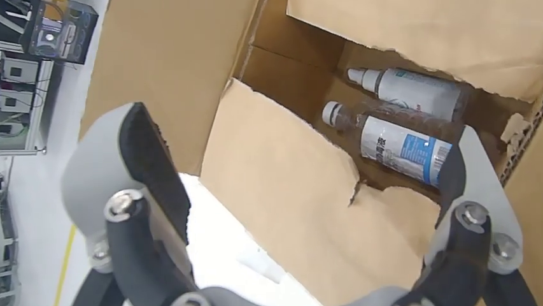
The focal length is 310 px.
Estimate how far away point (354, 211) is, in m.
0.211
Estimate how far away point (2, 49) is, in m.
2.443
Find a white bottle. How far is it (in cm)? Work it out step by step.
Position in the image: (420, 94)
Opposite edges: (398, 105), (408, 71)
Size in the image = √((408 - 398)² + (105 - 71)²) = 35 px
True size ≈ 3.8 cm
Depth = focal length × true size / size in the image = 310 × 3.8 / 35 = 33.7 cm
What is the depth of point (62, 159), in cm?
271.9
